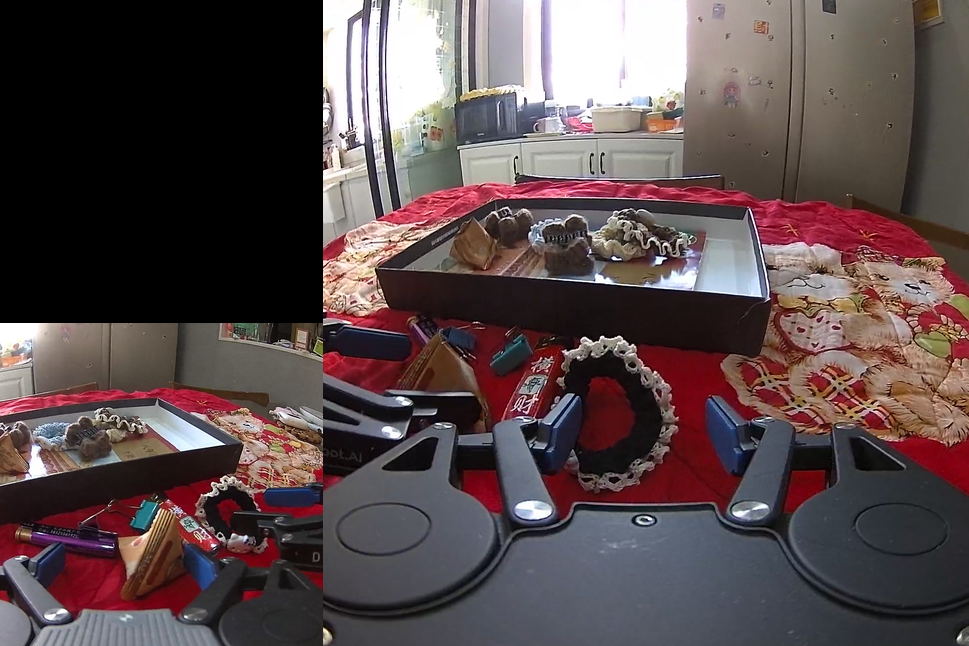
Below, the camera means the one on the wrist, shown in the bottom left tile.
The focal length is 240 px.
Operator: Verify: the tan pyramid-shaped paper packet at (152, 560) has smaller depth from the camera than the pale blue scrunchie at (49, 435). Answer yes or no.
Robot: Yes
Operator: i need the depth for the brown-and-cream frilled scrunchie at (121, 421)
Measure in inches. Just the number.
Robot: 12.4
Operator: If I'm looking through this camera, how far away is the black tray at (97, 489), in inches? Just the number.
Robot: 8.1
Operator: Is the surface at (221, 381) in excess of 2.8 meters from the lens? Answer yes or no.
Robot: No
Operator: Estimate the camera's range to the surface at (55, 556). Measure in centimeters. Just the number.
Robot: 11.9
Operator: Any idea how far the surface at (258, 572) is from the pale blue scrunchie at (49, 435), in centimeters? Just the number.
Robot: 30.1
